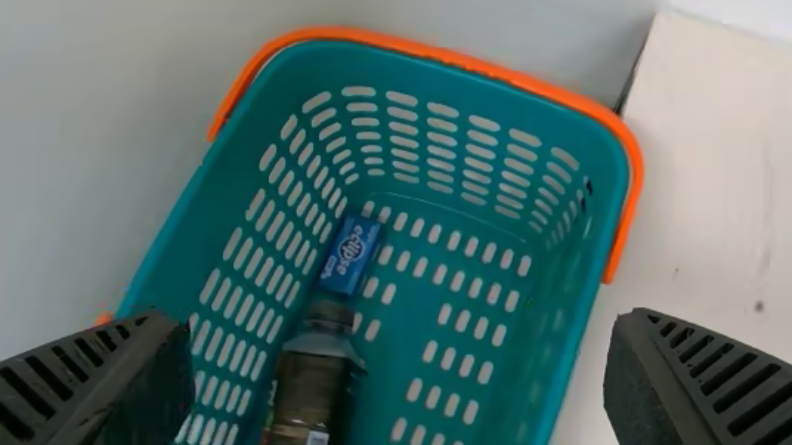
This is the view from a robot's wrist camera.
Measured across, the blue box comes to 4 cm.
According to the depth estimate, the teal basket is 50 cm from the camera.
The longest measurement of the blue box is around 8 cm.
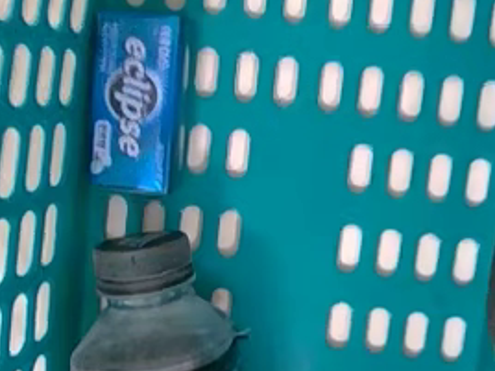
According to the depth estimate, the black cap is 28 cm from the camera.
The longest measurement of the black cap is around 4 cm.
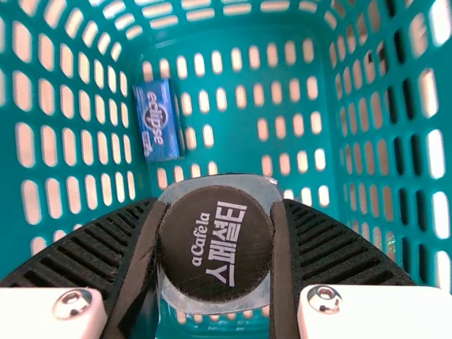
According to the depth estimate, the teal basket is 25 cm from the camera.
